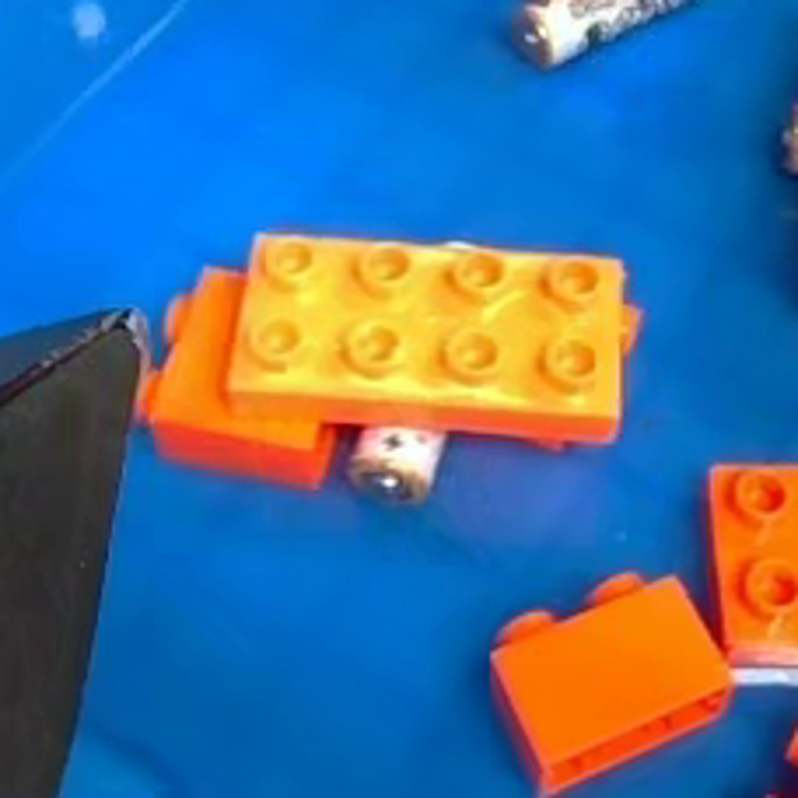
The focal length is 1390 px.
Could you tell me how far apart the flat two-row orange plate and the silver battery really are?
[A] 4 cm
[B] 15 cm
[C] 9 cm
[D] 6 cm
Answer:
[C]
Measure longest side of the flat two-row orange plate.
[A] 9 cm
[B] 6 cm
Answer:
[B]
